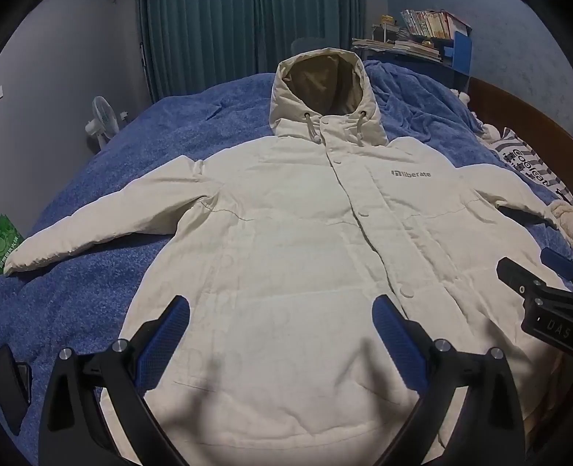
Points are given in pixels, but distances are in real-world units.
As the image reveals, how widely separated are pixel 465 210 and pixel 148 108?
3.766 feet

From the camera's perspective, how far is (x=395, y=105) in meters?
0.691

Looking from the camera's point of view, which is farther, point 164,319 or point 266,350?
point 266,350

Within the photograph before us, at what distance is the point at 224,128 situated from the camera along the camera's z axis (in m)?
0.541

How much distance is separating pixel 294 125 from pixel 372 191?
0.246 m

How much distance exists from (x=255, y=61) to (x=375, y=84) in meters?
1.617

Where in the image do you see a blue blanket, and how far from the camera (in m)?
[100, 172], 0.415 m

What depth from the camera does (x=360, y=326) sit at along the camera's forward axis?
147mm

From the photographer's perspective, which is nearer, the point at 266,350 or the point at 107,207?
the point at 266,350

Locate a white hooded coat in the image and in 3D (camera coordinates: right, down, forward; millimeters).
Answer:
(284, 252), at (-2, 20, 233)

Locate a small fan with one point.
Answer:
(103, 120)

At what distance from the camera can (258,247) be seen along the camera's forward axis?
244 millimetres

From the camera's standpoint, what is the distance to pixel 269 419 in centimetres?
10.1

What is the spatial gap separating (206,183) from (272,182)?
0.105 m

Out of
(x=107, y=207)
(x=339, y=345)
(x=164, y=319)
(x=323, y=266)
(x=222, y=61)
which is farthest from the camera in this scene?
(x=222, y=61)

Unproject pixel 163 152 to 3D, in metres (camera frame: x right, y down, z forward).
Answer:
(-0.300, -0.199, 0.468)

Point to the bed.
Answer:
(143, 142)

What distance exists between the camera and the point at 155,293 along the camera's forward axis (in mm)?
178

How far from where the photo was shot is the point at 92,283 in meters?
0.198

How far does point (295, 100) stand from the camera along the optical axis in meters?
0.452

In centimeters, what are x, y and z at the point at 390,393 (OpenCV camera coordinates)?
(6.6, 10.0, 10.4)
